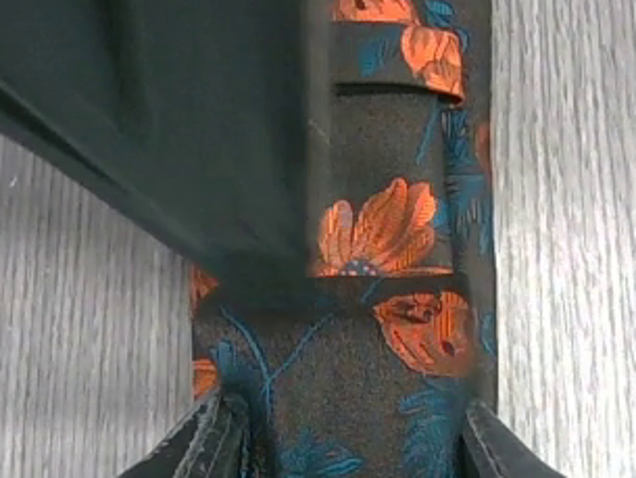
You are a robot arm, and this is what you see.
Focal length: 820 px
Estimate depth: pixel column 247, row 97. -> 0.107 metres
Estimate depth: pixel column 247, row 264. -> 0.126 metres
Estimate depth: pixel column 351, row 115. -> 0.159 metres
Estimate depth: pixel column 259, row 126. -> 0.110 metres
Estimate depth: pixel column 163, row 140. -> 0.112 metres
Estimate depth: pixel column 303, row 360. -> 0.139 metres
